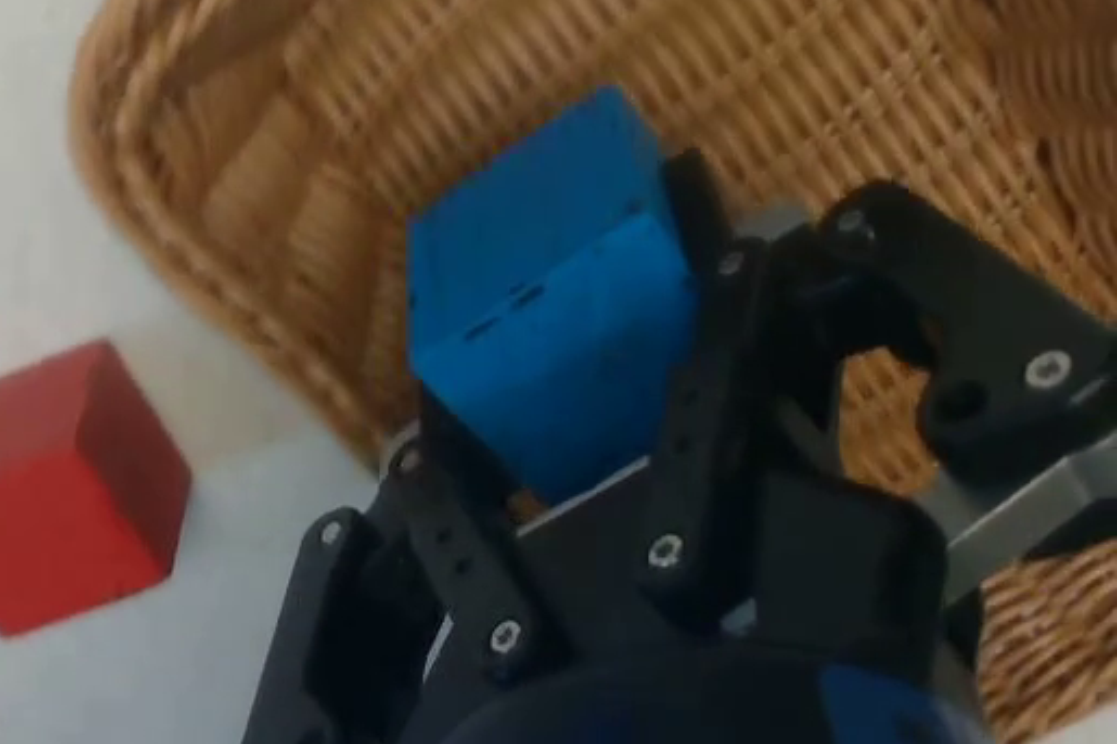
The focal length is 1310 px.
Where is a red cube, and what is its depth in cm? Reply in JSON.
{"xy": [48, 482], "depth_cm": 31.6}
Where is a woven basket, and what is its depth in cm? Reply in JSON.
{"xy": [285, 90], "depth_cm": 29.9}
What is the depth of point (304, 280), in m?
0.287
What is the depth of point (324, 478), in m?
0.380
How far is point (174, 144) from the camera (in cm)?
26.4
